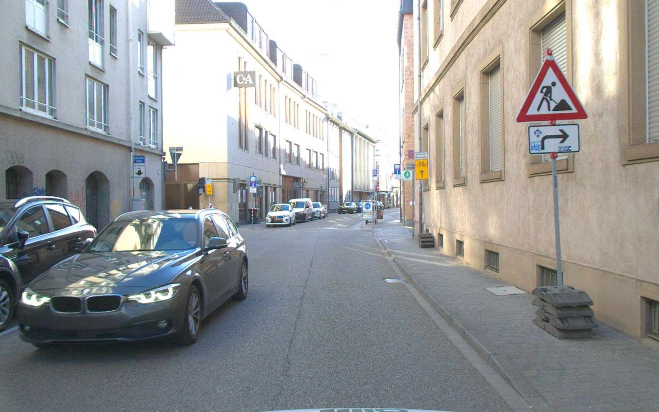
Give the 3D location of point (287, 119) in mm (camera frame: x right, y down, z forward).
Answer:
(-4531, -7567, 52794)

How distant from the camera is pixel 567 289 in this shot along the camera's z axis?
757 cm

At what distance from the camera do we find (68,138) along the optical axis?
15465 millimetres

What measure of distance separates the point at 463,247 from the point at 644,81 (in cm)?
857

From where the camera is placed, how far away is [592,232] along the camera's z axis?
6.83 meters

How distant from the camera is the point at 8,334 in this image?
7.04 m

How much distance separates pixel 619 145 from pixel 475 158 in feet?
20.4

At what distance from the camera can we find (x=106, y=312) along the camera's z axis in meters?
5.82

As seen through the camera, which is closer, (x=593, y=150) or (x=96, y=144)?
(x=593, y=150)

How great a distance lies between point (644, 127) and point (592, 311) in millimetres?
2261

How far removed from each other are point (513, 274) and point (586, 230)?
9.56ft

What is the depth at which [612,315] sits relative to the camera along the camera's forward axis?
20.9 ft

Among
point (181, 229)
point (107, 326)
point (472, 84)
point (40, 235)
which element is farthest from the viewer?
point (472, 84)

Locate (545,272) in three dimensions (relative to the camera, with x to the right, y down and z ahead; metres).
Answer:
(3.27, 1.03, 8.59)

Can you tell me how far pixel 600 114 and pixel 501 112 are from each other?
14.2 feet

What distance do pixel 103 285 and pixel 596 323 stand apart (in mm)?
5592

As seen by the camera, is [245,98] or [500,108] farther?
[245,98]

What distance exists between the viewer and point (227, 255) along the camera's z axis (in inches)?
306

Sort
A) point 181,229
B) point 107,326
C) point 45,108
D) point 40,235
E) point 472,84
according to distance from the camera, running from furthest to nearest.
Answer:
1. point 45,108
2. point 472,84
3. point 181,229
4. point 40,235
5. point 107,326

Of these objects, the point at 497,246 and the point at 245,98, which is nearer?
the point at 497,246

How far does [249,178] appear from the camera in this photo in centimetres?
3388

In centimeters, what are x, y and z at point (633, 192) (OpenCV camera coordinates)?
(320, -10, 594)

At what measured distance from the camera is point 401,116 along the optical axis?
39600 mm
